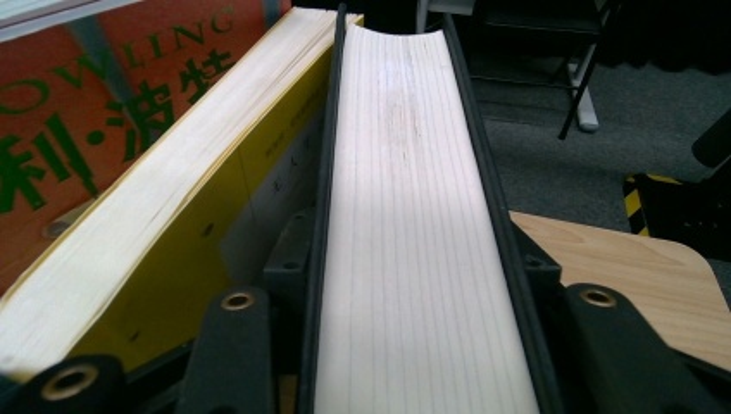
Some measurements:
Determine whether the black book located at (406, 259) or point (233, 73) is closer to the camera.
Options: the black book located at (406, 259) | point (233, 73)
the black book located at (406, 259)
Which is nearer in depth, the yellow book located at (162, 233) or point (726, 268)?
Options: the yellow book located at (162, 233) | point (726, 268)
the yellow book located at (162, 233)
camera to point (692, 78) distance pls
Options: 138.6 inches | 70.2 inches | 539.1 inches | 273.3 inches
70.2 inches
